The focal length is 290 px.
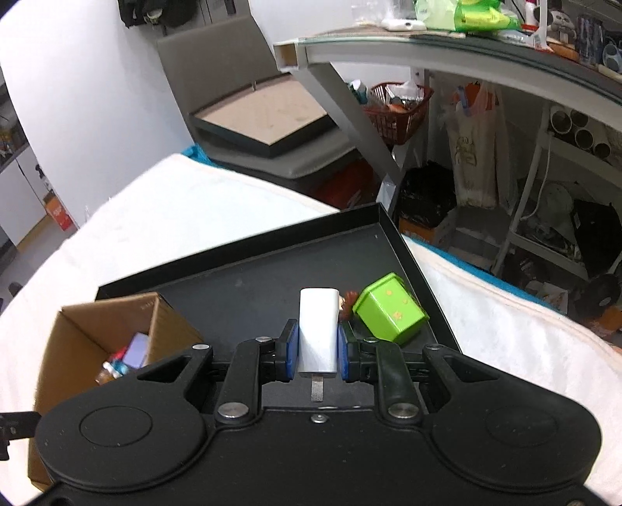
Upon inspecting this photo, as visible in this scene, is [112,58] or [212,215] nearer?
[212,215]

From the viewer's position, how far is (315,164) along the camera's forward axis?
558 mm

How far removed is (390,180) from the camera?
65.8 cm

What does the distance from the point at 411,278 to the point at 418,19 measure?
35.8 cm

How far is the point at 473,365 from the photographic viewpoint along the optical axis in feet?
0.243

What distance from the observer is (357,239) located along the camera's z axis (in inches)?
13.79

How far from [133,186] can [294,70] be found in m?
0.517

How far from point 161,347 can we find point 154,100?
63.98 inches

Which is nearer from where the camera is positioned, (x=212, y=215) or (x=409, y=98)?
(x=212, y=215)

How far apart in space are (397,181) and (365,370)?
0.649 metres

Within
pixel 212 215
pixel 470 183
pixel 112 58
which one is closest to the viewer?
pixel 212 215

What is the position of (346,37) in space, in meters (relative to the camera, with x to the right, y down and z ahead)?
(0.029, -0.242, 0.255)

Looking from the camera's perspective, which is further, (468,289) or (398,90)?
(398,90)

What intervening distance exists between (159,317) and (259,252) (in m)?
0.167

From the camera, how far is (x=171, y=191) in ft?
1.759

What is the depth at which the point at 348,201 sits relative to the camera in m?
0.749

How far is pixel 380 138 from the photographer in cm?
53.2

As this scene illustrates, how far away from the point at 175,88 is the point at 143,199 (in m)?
0.367

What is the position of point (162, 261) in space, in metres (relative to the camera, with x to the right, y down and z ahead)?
(-0.241, 0.009, 0.398)

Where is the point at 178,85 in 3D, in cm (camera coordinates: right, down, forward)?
(-40.4, -48.5, 65.4)

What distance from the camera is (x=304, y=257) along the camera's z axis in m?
0.346

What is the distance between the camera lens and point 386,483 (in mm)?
36

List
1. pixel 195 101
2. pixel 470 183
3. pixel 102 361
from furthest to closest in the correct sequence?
pixel 195 101, pixel 470 183, pixel 102 361
